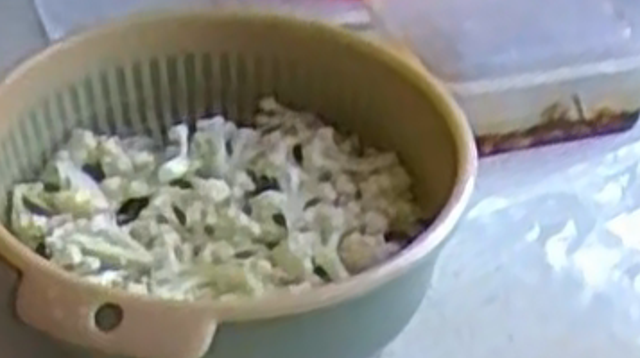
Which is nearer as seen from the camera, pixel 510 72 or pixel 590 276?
pixel 590 276

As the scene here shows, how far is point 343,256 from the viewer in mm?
600

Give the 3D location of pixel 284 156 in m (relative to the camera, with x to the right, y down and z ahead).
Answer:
(-0.019, -0.012, 0.657)

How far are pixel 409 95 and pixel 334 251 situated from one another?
91mm

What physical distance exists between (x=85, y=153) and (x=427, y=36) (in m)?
0.20

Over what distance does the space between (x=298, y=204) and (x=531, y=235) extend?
0.379ft

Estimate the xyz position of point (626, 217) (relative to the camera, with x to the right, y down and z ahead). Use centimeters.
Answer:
(14.9, 1.9, 60.5)

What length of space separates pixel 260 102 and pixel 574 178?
0.585 ft

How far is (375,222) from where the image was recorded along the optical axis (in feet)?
2.01

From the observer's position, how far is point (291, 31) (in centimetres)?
68.9

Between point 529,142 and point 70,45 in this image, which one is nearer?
point 70,45

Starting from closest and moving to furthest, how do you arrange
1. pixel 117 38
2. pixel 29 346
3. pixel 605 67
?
pixel 29 346, pixel 117 38, pixel 605 67

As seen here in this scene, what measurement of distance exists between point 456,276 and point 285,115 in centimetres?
14.2

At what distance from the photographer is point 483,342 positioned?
0.60 m

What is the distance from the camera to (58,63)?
0.64 metres

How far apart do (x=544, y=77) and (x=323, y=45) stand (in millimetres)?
130

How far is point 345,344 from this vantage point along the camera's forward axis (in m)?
0.58

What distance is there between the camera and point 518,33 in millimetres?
741

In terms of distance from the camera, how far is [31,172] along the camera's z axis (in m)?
0.64

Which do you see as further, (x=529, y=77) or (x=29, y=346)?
(x=529, y=77)

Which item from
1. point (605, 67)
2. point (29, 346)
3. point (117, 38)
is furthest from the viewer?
point (605, 67)

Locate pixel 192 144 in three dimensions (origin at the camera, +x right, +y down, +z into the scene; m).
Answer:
(-0.066, -0.018, 0.658)

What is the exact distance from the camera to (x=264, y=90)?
28.43 inches
